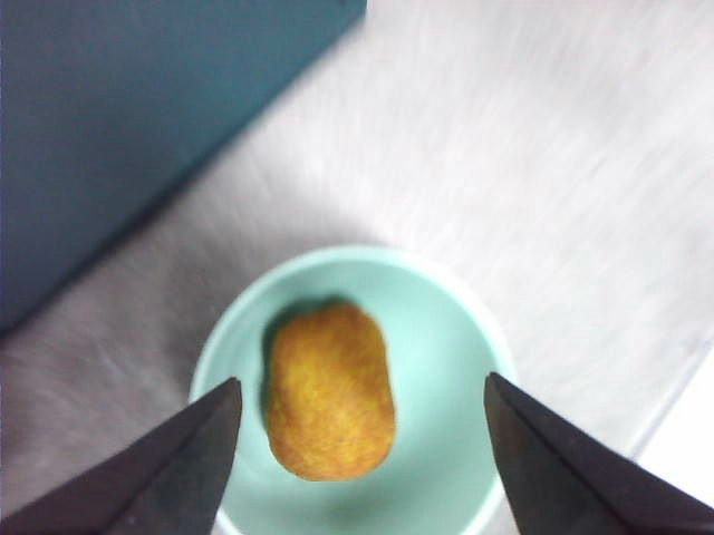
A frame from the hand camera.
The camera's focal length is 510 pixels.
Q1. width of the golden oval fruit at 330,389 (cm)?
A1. That'd be about 5 centimeters.

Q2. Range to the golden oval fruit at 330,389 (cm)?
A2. The depth is 20 centimeters.

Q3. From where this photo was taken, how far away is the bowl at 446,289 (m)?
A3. 0.21 meters or so.

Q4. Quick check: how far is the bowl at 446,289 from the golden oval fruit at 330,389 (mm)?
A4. 62 millimeters or so.

